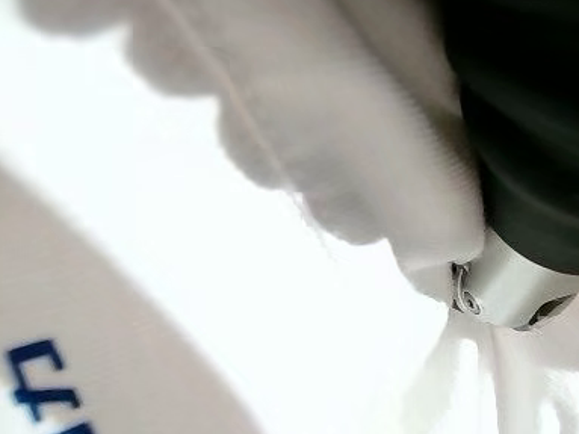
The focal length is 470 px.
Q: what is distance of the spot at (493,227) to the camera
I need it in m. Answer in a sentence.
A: The estimated depth of the spot at (493,227) from the camera is 0.07 m.
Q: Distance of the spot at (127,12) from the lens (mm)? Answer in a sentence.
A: Seen from the camera, the spot at (127,12) lies at a depth of 67 mm.
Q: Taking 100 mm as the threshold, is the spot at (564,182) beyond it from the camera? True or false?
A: False.
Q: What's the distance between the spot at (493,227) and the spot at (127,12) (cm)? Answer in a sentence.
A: The spot at (493,227) and the spot at (127,12) sit about 6 cm from each other.
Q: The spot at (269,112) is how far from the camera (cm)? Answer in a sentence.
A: The range from the camera to the spot at (269,112) is 7 cm.
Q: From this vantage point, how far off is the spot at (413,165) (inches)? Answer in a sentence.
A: The depth of the spot at (413,165) is 3 in.
